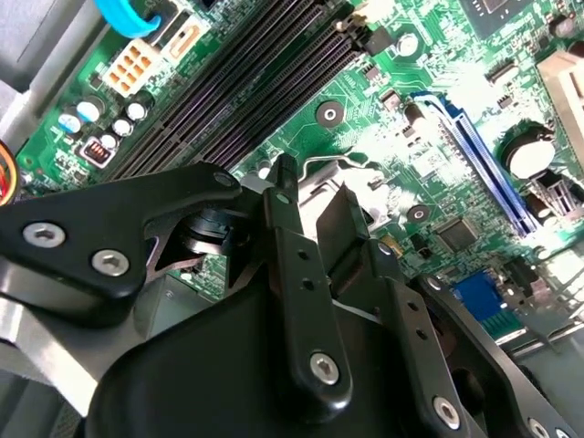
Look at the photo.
the surface at (372,122) camera depth: 151 mm
the surface at (33,50) depth estimate: 141 mm
farther-by the surface at (428,264) vs the surface at (535,120): 51 mm
the surface at (84,119) distance from viewpoint: 135 mm
the surface at (474,77) distance from lens: 142 mm
